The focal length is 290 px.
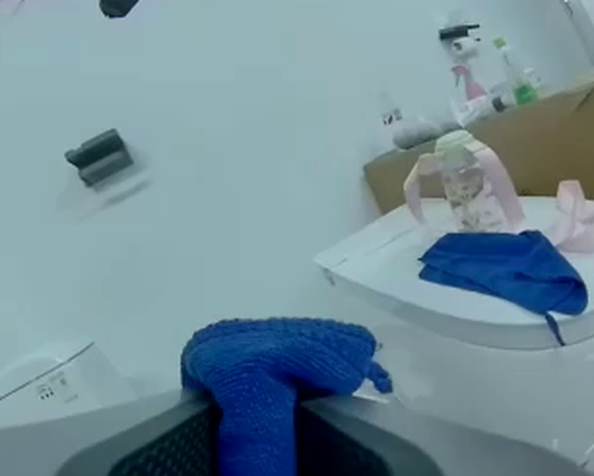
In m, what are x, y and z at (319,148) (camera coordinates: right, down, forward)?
(0.084, -0.323, 1.044)

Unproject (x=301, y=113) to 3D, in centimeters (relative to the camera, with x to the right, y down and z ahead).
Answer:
(2.3, -45.1, 102.5)

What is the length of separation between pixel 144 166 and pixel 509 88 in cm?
111.1

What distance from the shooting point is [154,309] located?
85.3 centimetres

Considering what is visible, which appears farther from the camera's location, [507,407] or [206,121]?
[206,121]

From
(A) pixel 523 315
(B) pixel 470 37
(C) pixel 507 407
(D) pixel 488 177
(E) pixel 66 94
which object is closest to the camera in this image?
(A) pixel 523 315

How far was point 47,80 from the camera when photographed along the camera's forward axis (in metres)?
0.72

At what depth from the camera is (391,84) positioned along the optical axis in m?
1.17

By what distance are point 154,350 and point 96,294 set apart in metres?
0.27

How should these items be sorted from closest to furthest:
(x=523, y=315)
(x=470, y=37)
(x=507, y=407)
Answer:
(x=523, y=315), (x=507, y=407), (x=470, y=37)

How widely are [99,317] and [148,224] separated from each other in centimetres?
34.5

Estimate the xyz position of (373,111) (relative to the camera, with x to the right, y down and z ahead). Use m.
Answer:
(0.315, -0.506, 1.130)

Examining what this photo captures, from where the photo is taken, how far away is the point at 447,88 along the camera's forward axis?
1282 mm

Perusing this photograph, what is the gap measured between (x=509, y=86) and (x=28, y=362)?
4.766ft

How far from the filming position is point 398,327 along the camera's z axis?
1.677ft

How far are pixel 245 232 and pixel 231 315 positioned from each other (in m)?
0.28

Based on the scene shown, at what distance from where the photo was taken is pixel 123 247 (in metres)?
0.82

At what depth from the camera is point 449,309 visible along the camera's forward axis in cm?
37.2

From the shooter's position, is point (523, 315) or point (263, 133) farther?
point (263, 133)

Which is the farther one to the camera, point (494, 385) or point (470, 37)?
point (470, 37)

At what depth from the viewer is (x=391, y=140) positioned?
114.9 cm

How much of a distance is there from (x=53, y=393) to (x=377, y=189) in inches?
45.48

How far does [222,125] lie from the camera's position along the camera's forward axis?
92.9 cm
